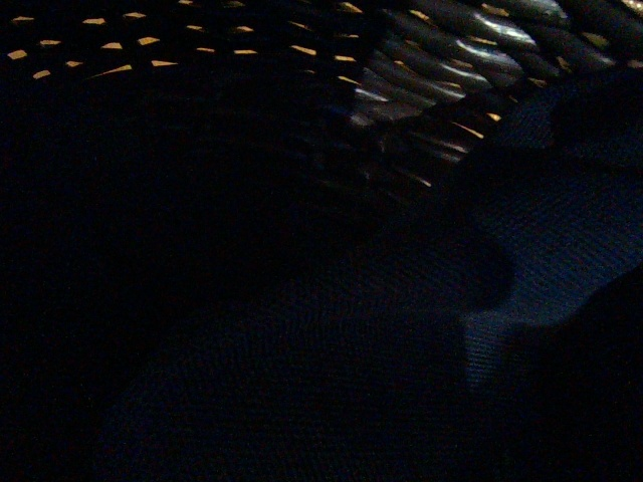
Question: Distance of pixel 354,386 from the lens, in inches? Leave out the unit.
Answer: 2.7

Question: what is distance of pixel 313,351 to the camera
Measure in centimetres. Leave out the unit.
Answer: 6.9

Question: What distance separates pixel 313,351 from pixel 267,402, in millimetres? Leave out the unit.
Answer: 11

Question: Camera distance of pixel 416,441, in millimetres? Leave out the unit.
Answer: 69

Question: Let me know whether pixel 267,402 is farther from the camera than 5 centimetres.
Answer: Yes.

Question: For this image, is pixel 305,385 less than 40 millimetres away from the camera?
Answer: No.

